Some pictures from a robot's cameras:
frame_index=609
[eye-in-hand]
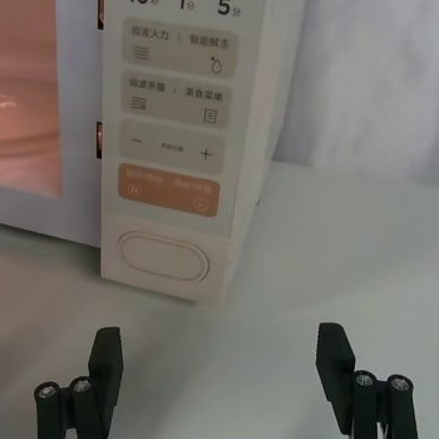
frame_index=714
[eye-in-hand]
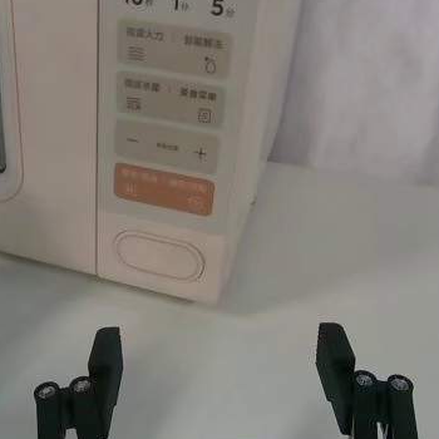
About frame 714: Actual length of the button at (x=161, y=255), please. 55 mm.
